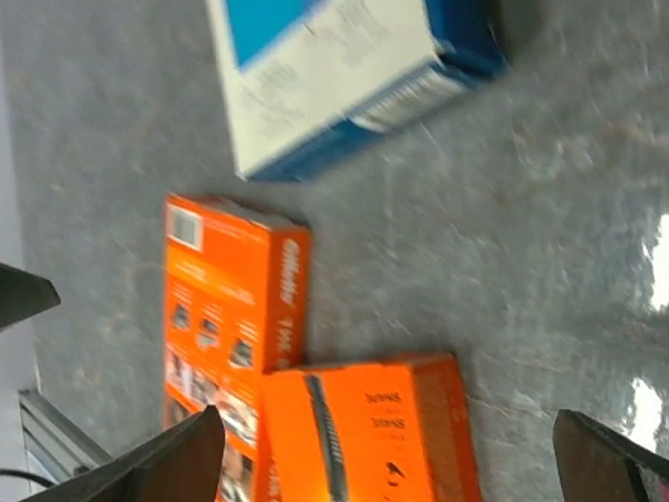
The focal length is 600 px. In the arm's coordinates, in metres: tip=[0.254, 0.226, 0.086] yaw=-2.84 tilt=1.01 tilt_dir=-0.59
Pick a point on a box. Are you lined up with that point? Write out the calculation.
Box: at (373, 447)
Spot straight below the gripper: (542, 381)
Gap right in the image ~ -0.060 m
Gap up in the image ~ -0.032 m
Image right, in the arm's axes = (cos(yaw), sin(yaw)) = (cos(-2.84), sin(-2.84)) = (-0.955, -0.297)
Image up, in the arm's axes = (-sin(yaw), cos(yaw)) = (0.297, -0.955)
Move = gap right * image right + gap up * image up = -0.060 * (-0.955, -0.297) + (-0.032) * (0.297, -0.955) = (0.048, 0.048) m
Goal = tip + move = (0.254, 0.226) + (0.048, 0.048) = (0.302, 0.274) m
Length of the move = sqrt(0.048**2 + 0.048**2) = 0.068 m
Lined up (within 0.02 m)? 0.068 >= 0.02, so no
